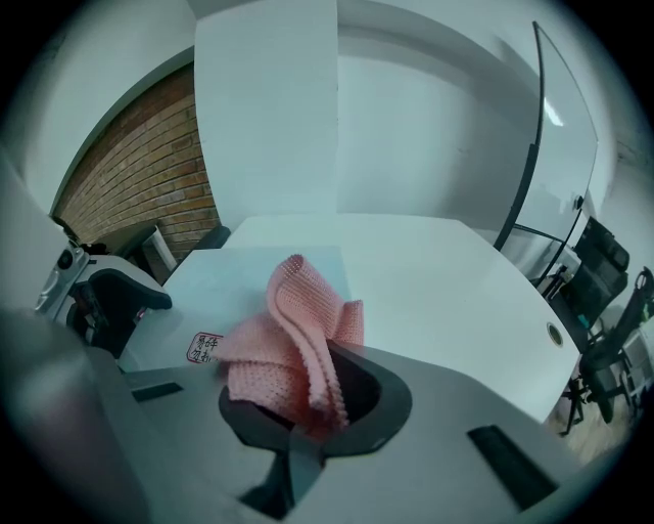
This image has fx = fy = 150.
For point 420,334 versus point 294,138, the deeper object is point 294,138.
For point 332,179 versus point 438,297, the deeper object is point 332,179.
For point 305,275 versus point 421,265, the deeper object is point 421,265.
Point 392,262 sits twenty-nine centimetres from the camera.
